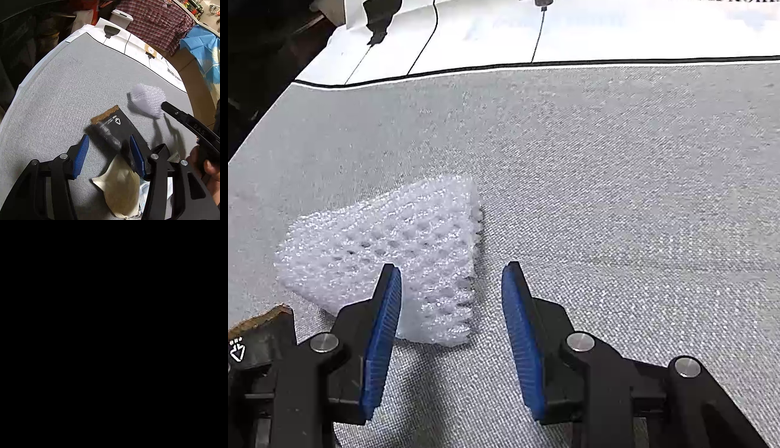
Tell me whether point (525, 244) is closer to the camera than point (315, 275).
No
Of point (619, 44) and point (366, 274), which is a longer way from the camera?
Point (619, 44)
how far is point (649, 77) from the grey tablecloth at (657, 182) in real life
Round it. Spell it out.
Three inches
At what distance from the camera does the grey tablecloth at (657, 182) appear? Round it. Spell it out.
Six inches
What's the camera depth reading for point (509, 69)? Round it. Spell it out.
Eight inches
